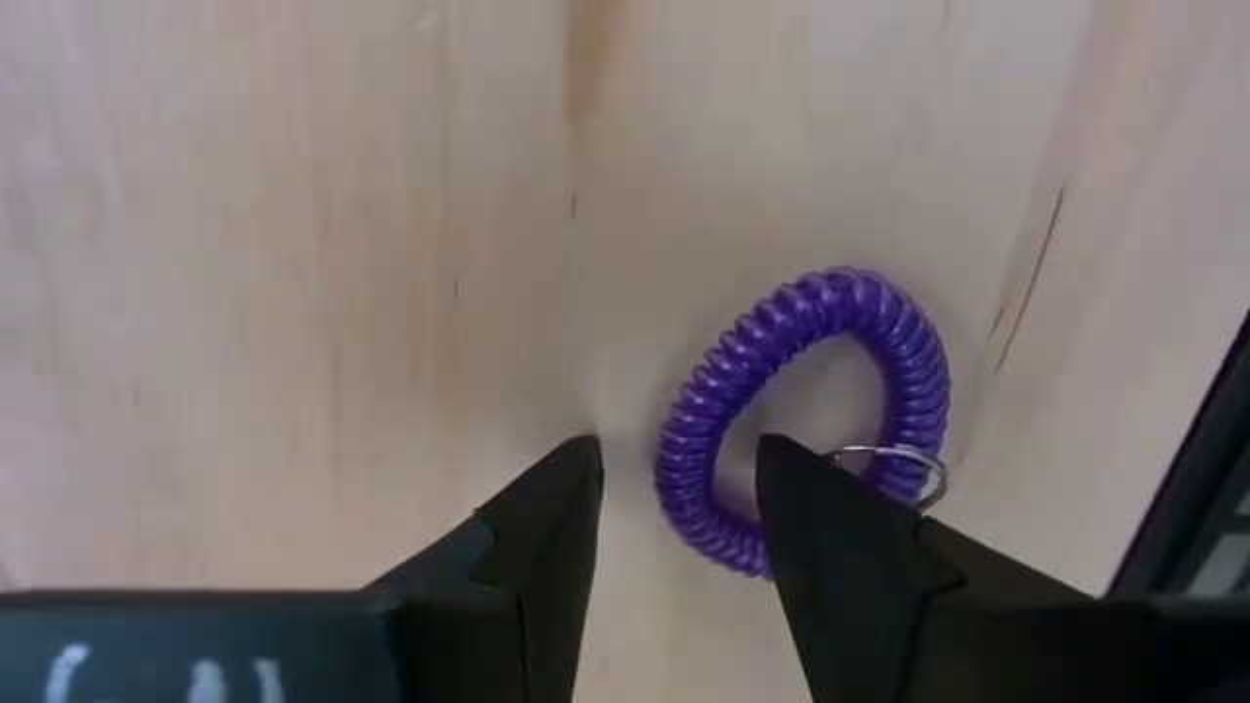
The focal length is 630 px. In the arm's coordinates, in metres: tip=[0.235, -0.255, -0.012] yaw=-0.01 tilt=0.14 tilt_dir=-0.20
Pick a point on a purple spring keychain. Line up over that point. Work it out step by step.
Purple spring keychain: pixel (805, 414)
Spot straight below the gripper: (688, 468)
Offset right in the image ≈ 0.017 m
Offset up in the image ≈ 0.013 m
Image right, in the arm's axes = (cos(yaw), sin(yaw)) = (cos(-0.01), sin(-0.01)) = (1.000, -0.010)
Image up, in the arm's axes = (-sin(yaw), cos(yaw)) = (0.010, 1.000)
Move = offset right * image right + offset up * image up = 0.017 * (1.000, -0.010) + 0.013 * (0.010, 1.000) = (0.017, 0.013) m
New position = tip + move = (0.235, -0.255) + (0.017, 0.013) = (0.252, -0.242) m
Distance to move = sqrt(0.017^2 + 0.013^2) = 0.021 m
Lined up to begin with (within 0.02 m)? 0.021 >= 0.02, so no
